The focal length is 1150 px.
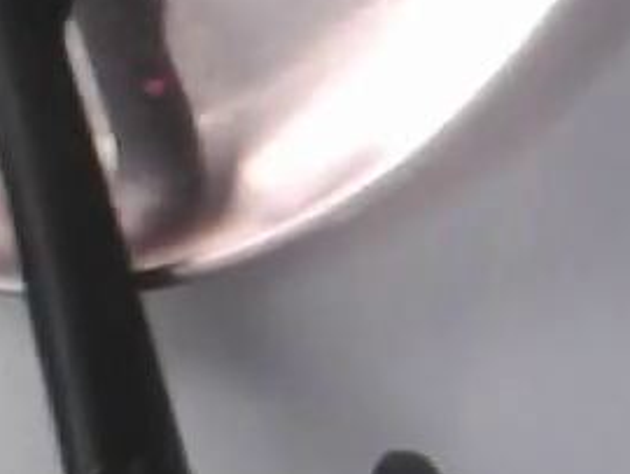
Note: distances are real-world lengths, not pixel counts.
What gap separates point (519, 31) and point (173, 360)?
85mm

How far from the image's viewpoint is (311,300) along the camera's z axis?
0.200m

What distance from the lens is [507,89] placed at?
0.596ft

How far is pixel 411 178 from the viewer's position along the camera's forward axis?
0.190m

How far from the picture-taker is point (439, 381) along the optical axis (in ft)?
0.636

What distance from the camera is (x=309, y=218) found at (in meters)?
0.186

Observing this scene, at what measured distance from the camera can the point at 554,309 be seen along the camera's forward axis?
186 millimetres

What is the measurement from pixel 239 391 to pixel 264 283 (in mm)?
21

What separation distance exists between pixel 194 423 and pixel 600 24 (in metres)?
0.099

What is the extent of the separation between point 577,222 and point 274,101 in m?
0.052

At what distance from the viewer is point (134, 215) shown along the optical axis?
20.3cm

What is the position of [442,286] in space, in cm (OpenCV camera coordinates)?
(2.1, 0.8, 19.2)

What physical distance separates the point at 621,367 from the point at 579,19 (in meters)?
0.054

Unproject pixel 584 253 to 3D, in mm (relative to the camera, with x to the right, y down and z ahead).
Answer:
(42, 3, 183)

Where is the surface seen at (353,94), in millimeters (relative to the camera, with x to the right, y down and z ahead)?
(6, -23, 186)

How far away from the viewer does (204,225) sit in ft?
0.643

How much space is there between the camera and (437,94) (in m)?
0.180

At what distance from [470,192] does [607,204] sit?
21mm
